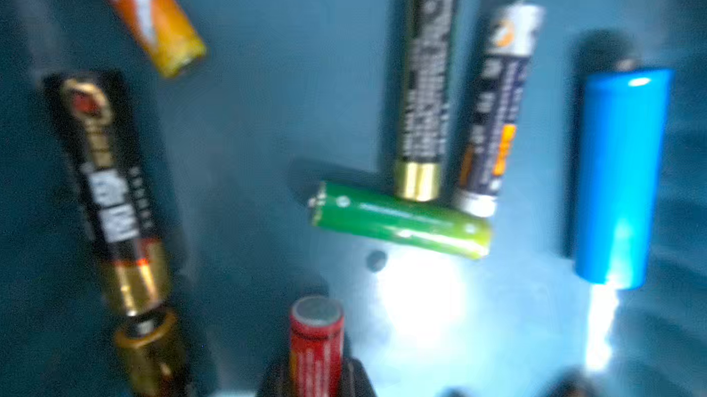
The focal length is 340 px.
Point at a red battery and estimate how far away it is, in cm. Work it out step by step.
Location: (313, 317)
Endpoints: (293, 390), (337, 390)
Apparent size = 337 - 293 = 44 px
Physical size: about 1.1 cm
Distance from the camera = focal length * physical size / apparent size = 340 * 1.1 / 44 = 8.5 cm
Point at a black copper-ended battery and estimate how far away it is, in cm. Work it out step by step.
Location: (87, 100)
Endpoints: (79, 72), (150, 310)
Apparent size = sqrt((150 - 79)^2 + (310 - 72)^2) = 248 px
Physical size: about 5.1 cm
Distance from the camera = focal length * physical size / apparent size = 340 * 5.1 / 248 = 7.0 cm
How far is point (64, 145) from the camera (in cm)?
6.9
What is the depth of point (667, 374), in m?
0.088
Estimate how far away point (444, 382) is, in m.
0.102
